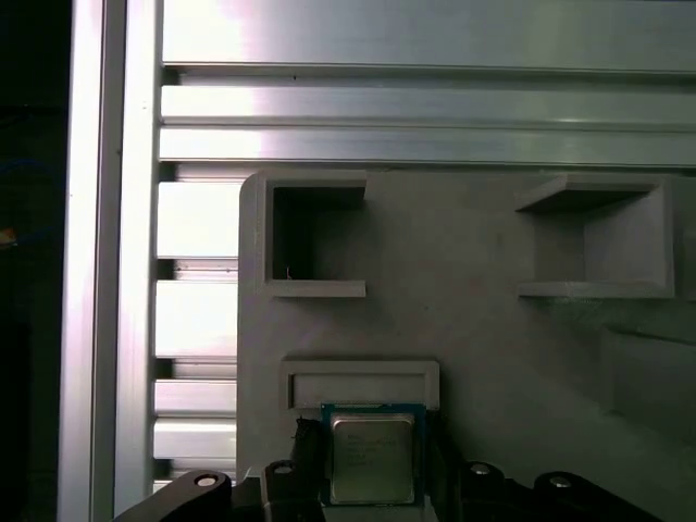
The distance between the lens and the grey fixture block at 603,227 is 15.6 cm.
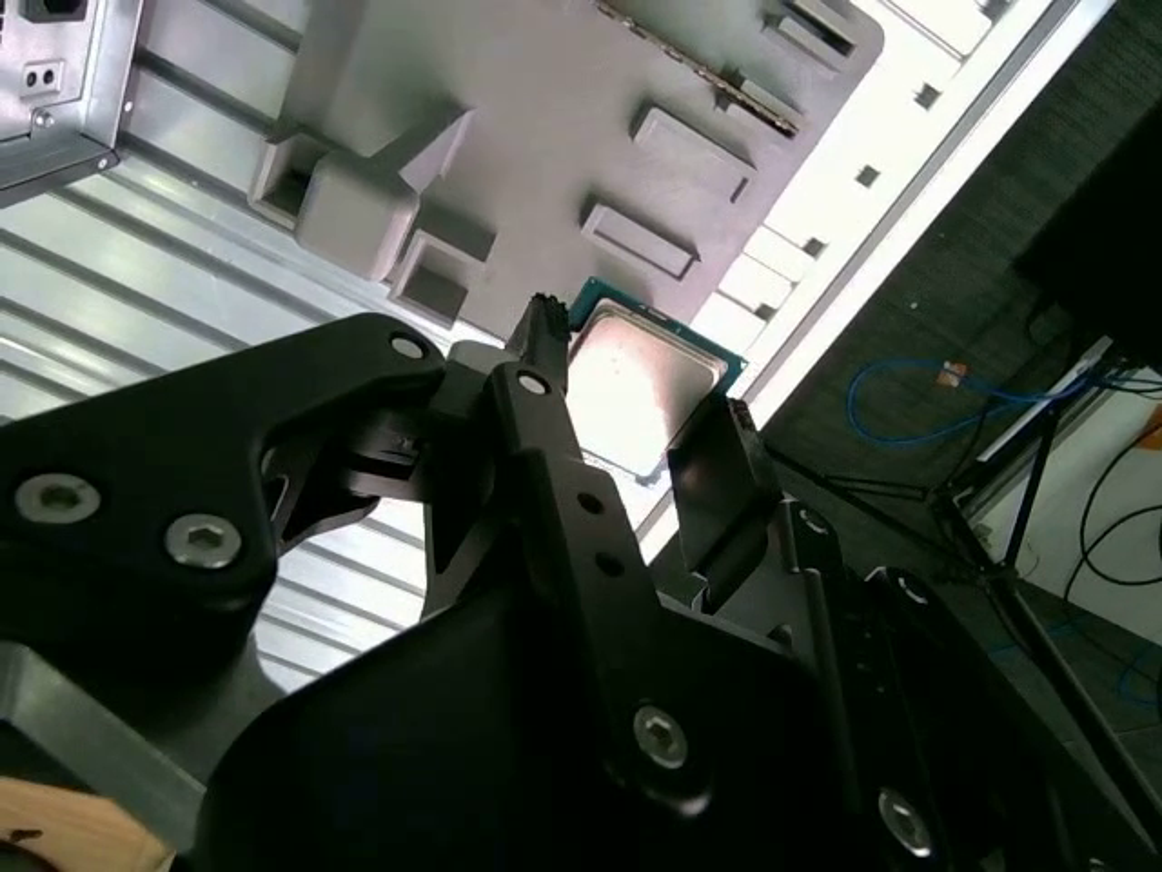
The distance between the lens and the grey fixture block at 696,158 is 31.9 cm.
